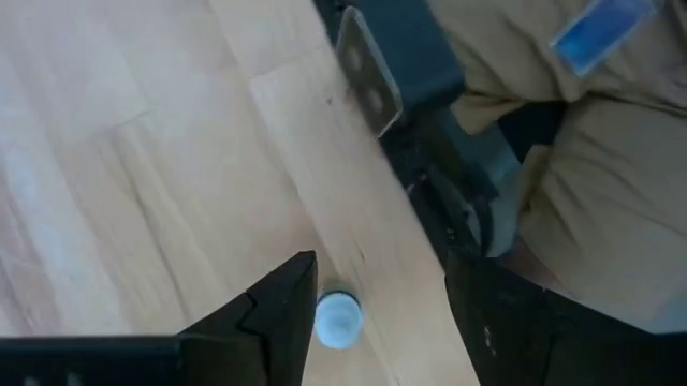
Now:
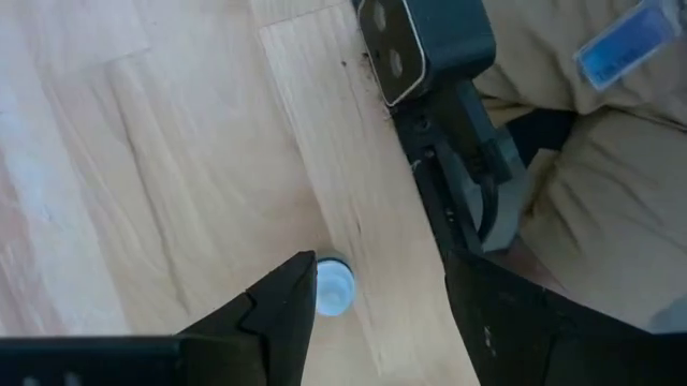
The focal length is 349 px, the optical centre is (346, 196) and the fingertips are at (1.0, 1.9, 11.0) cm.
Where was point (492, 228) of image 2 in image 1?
[492, 241]
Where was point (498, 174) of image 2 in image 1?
[488, 194]
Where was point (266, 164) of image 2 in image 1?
[265, 204]
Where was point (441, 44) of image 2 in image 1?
[412, 82]
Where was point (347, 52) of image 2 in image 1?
[331, 90]
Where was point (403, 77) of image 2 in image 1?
[383, 113]
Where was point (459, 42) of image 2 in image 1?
[429, 77]
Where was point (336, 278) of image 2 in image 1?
[342, 311]
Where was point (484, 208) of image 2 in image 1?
[481, 226]
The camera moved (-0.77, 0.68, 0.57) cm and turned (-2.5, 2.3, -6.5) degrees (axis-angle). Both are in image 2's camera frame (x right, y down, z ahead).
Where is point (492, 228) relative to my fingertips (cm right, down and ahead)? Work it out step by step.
Match in image 1: (492, 241)
Lens distortion: small
Without the rotation = (492, 241) rotated by (2.5, -2.3, 6.5) degrees = (470, 240)
Disparity in x = 470 − 492 = -22 px
Pixels from centre = 470 − 346 = 124 px
Depth = (focal length × move right − pixels from centre × move ahead) ÷ disparity = (349 × (-0.77) − 124 × 0.57) ÷ (-22) = (-268.73 − 70.68) ÷ (-22) = -339.41 ÷ (-22) = 15.4 cm
Right of the camera = (x − centre x) × depth ÷ focal length = (492 − 346) × 15.4 ÷ 349 = 6.4 cm
Down from the camera = (y − centre y) × depth ÷ focal length = (228 − 196) × 15.4 ÷ 349 = 1.4 cm
Offset = (right, down, depth) − fingertips = (6.4, 1.4, 15.4) − (1.0, 1.9, 11.0) = (5.4, -0.5, 4.4) cm
Would the fingertips close on that exact spot? no
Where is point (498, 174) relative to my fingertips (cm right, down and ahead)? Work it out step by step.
Match in image 1: (488, 194)
Lens distortion: small
Without the rotation = (488, 194) rotated by (2.5, -2.3, 6.5) degrees = (472, 194)
Disparity in x = 472 − 498 = -26 px
Pixels from centre = 472 − 346 = 126 px
Depth = (focal length × move right − pixels from centre × move ahead) ÷ disparity = (349 × (-0.77) − 126 × 0.57) ÷ (-26) = (-268.73 − 71.82) ÷ (-26) = -340.55 ÷ (-26) = 13.1 cm
Right of the camera = (x − centre x) × depth ÷ focal length = (498 − 346) × 13.1 ÷ 349 = 5.7 cm
Down from the camera = (y − centre y) × depth ÷ focal length = (174 − 196) × 13.1 ÷ 349 = -0.8 cm
Offset = (right, down, depth) − fingertips = (5.7, -0.8, 13.1) − (1.0, 1.9, 11.0) = (4.7, -2.7, 2.1) cm
Would the fingertips close on that exact spot? no
